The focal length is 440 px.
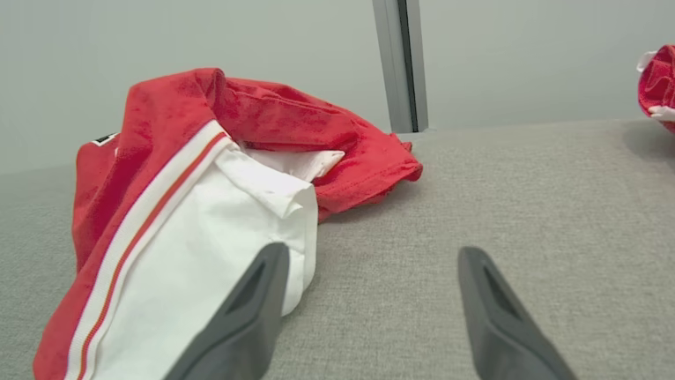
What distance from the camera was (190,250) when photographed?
0.214m

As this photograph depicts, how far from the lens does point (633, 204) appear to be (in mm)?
246

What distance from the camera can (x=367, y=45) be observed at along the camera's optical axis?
26.19 inches

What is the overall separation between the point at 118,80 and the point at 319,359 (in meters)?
0.768

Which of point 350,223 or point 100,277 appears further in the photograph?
point 350,223

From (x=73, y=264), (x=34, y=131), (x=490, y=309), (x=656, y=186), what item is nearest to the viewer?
(x=490, y=309)

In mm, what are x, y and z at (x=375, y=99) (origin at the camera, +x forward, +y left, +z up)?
(705, -61, 144)

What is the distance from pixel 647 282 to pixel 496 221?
0.284 feet

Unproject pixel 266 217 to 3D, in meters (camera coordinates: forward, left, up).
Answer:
(0.216, 0.035, -0.014)

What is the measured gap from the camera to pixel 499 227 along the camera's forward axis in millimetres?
250

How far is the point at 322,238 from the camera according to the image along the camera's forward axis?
10.73 inches

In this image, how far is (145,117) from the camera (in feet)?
0.772

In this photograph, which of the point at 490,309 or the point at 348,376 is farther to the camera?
the point at 348,376

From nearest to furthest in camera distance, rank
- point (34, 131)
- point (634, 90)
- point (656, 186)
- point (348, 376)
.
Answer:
1. point (348, 376)
2. point (656, 186)
3. point (634, 90)
4. point (34, 131)

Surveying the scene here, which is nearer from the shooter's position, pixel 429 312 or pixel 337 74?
pixel 429 312

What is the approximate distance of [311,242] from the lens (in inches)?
8.91

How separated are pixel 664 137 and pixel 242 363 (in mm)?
370

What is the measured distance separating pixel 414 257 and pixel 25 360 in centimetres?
22.2

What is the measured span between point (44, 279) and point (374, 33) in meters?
0.521

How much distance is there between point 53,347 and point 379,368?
162 millimetres

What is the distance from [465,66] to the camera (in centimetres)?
64.4

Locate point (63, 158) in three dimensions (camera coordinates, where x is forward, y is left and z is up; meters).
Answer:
(0.941, 0.565, 0.063)

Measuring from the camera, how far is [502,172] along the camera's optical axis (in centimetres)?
30.8
